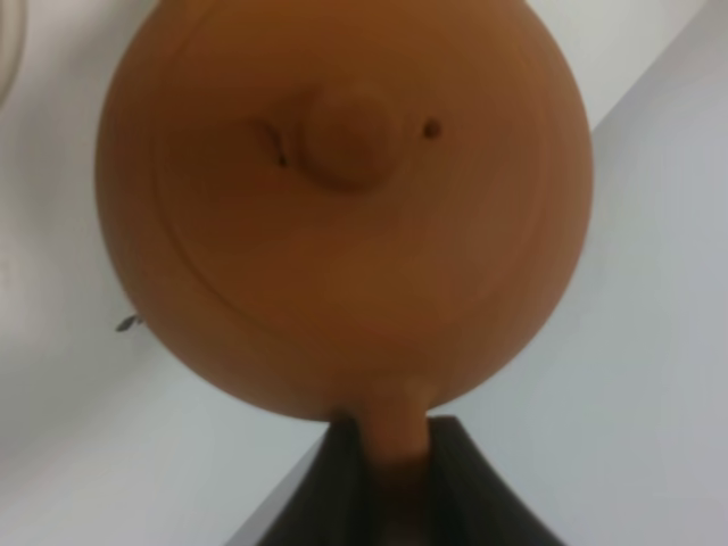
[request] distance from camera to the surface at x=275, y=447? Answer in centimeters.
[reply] 34.0 cm or so.
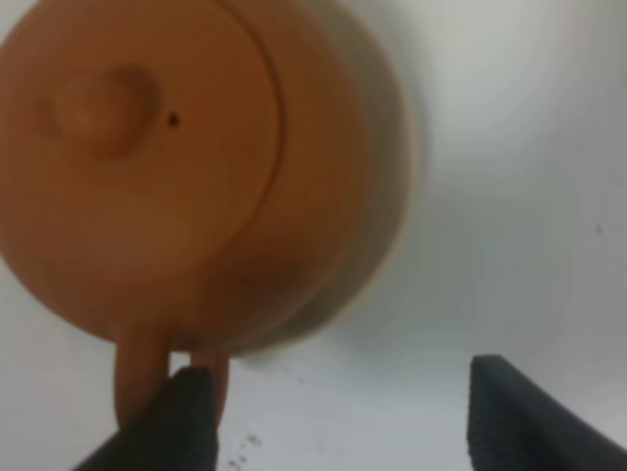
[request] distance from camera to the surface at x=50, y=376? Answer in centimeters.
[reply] 18.3 cm or so.
